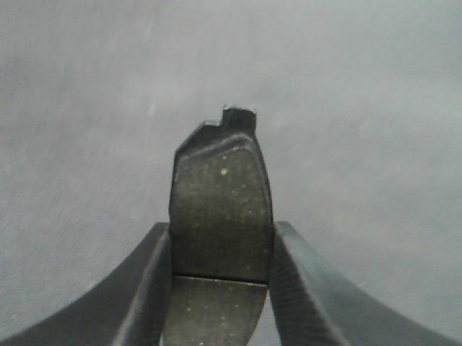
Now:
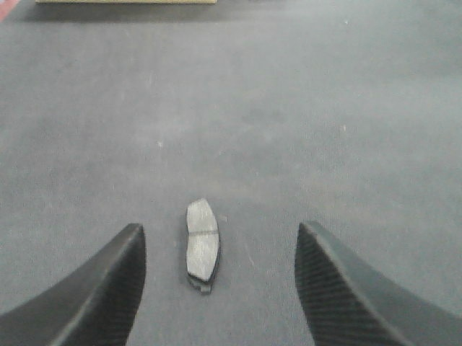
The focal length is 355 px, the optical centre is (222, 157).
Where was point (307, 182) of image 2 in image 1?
[316, 185]
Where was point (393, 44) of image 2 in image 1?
[427, 34]
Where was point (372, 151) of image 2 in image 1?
[393, 157]
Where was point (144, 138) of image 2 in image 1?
[133, 100]
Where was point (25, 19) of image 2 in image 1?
out of view
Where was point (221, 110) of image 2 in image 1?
[227, 80]
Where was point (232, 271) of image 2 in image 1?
hidden
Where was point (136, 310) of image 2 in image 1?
on the gripper
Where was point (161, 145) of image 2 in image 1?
[152, 111]
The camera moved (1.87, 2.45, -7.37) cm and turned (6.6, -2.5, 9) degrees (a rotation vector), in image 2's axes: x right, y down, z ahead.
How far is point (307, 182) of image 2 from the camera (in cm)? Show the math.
Match in image 1: (316, 185)
Lens distortion: small
Corrected for the turn = (316, 185) rotated by (-6.6, 2.5, -9) degrees = (341, 210)
Disparity in x = 341 - 307 = 34 px
Pixels from centre = 341 - 222 = 119 px
Depth = (focal length · move right - pixels from centre · move ahead) / disparity = (355 · 1.87 - 119 · (-7.37)) / 34 = (663.85 - (-877.03)) / 34 = 1540.88 / 34 = 45.3 cm
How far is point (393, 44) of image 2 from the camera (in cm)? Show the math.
Match in image 1: (427, 34)
Lens distortion: small
Corrected for the turn = (427, 34) rotated by (-6.6, 2.5, -9) degrees = (421, 45)
Disparity in x = 421 - 393 = 28 px
Pixels from centre = 421 - 222 = 199 px
Depth = (focal length · move right - pixels from centre · move ahead) / disparity = (355 · 1.87 - 199 · (-7.37)) / 28 = (663.85 - (-1466.63)) / 28 = 2130.48 / 28 = 76.1 cm
